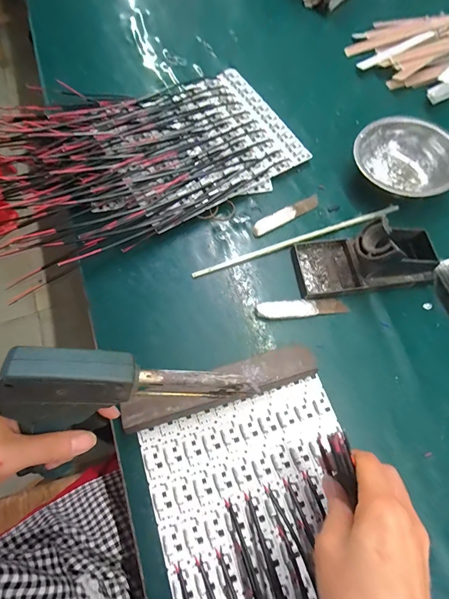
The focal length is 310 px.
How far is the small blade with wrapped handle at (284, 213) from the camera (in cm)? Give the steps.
Opposite edges: (252, 232), (317, 199)
True span parallel to the image plane ≈ 9.6 cm
Apparent span = √((317 − 252)² + (232 − 199)²) = 73 px
Depth = focal length × true span / apparent span = 310 × 9.6 / 73 = 40.8 cm
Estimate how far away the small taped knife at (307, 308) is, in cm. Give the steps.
Opposite edges: (255, 312), (346, 306)
True span parallel to the image plane ≈ 10.4 cm
Apparent span = √((346 − 255)² + (312 − 306)²) = 91 px
Depth = focal length × true span / apparent span = 310 × 10.4 / 91 = 35.4 cm
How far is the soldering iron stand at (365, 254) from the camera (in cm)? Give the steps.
Opposite edges: (293, 268), (433, 246)
True span parallel to the image plane ≈ 15.7 cm
Apparent span = √((433 − 293)² + (268 − 246)²) = 142 px
Depth = focal length × true span / apparent span = 310 × 15.7 / 142 = 34.3 cm
